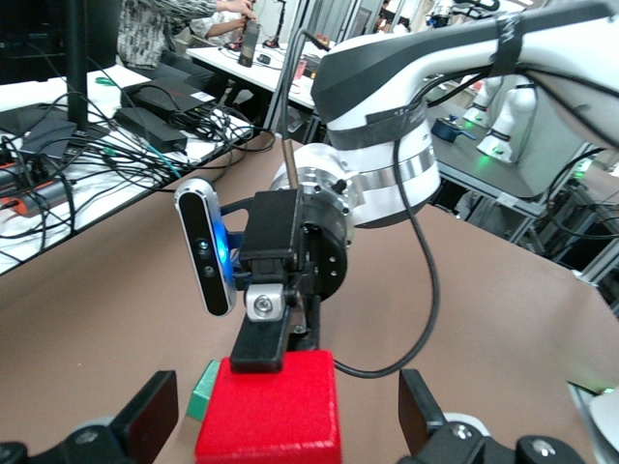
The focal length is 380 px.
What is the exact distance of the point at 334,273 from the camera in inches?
13.16

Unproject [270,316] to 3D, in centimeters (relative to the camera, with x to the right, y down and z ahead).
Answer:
(-2.2, 4.2, 19.7)

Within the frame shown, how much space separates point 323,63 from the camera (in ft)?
1.262

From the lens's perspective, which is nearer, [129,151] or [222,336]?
[222,336]

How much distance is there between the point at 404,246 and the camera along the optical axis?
1.021 metres

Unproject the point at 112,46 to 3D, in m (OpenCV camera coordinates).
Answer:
(-0.541, -0.513, 1.006)

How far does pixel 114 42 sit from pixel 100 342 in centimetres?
88.3

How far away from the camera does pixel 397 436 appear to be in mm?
531

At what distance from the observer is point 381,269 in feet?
2.909

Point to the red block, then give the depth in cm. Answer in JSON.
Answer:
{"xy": [270, 405], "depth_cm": 15.8}

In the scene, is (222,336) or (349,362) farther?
(349,362)

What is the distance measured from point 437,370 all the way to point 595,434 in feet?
1.025

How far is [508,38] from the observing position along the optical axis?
0.345 metres

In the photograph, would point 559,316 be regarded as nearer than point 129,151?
No

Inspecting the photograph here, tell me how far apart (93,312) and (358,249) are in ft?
1.916

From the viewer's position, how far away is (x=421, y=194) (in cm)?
40.6

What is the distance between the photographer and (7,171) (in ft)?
2.019

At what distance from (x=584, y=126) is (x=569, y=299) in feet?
3.166
